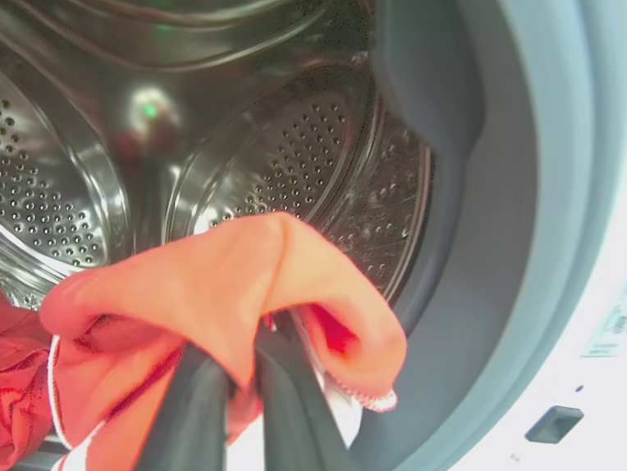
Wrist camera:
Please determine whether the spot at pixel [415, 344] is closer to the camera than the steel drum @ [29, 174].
yes
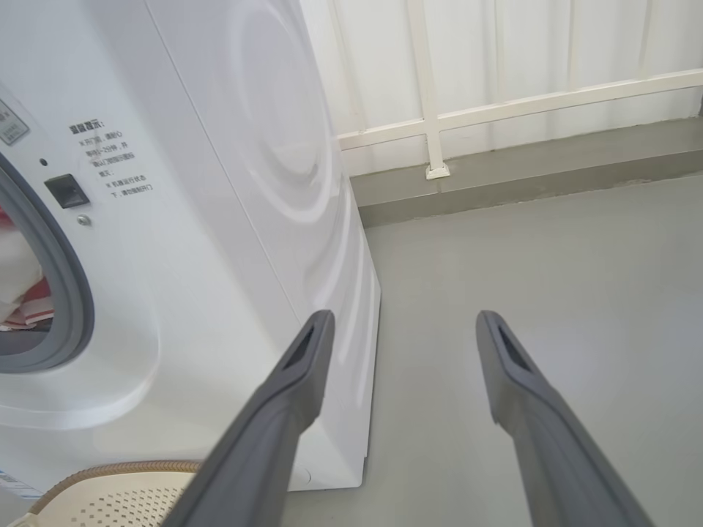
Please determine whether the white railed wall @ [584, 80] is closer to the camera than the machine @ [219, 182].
no
